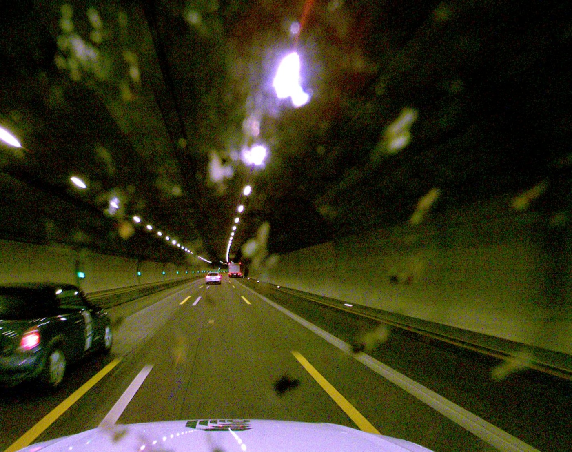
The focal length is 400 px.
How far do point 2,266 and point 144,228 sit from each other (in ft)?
45.8

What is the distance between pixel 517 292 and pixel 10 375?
29.8 ft

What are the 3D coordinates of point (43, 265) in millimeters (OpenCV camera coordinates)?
(-13352, 2034, 19714)

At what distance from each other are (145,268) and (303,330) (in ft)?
142

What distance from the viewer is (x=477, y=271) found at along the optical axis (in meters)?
10.2

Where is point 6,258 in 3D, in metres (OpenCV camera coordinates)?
(-12.68, 1.36, 15.99)

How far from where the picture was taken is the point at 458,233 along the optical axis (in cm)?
1102

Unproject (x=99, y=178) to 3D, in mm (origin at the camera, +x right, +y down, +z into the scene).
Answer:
(-7139, -1833, 14362)

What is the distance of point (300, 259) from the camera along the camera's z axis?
30.1 metres

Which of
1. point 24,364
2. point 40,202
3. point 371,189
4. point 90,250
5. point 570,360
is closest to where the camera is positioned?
point 24,364

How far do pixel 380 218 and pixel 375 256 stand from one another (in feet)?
5.67

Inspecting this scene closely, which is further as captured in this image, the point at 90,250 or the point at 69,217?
the point at 90,250

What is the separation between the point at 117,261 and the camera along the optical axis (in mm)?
34807

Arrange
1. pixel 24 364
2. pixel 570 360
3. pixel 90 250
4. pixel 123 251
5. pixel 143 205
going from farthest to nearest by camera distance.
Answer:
pixel 123 251, pixel 90 250, pixel 143 205, pixel 570 360, pixel 24 364

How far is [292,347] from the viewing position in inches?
307

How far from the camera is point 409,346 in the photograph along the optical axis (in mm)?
8051

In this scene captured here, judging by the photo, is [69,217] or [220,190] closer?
[220,190]

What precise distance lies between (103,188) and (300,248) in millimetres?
16172

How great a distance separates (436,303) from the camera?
1151 centimetres

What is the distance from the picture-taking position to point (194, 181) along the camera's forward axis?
16.4 metres

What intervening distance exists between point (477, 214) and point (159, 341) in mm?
7807

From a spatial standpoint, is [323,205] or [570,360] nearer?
[570,360]

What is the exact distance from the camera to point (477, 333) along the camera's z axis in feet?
30.2
